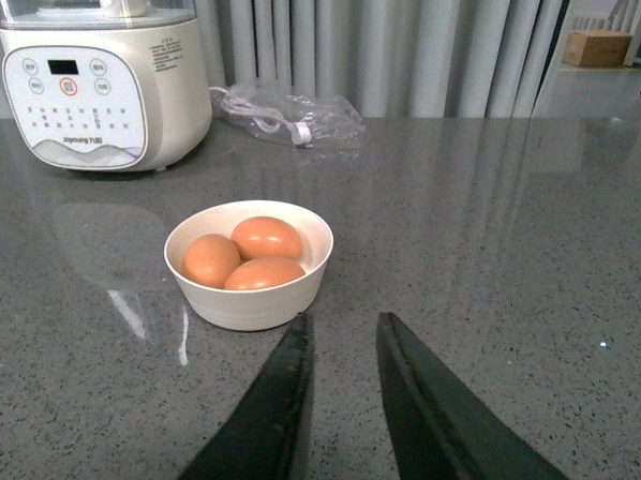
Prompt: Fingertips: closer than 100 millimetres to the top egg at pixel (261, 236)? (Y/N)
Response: N

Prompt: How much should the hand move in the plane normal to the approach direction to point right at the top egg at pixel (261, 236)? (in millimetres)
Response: You'd move 38 millimetres to the left and 94 millimetres down.

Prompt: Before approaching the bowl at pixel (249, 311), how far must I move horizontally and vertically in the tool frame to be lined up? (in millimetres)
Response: Aligning the claw with the bowl at pixel (249, 311) in gripper coordinates takes 41 millimetres to the left and 108 millimetres down.

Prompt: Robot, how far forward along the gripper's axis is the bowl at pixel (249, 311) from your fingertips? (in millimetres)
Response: About 128 millimetres along the axis.

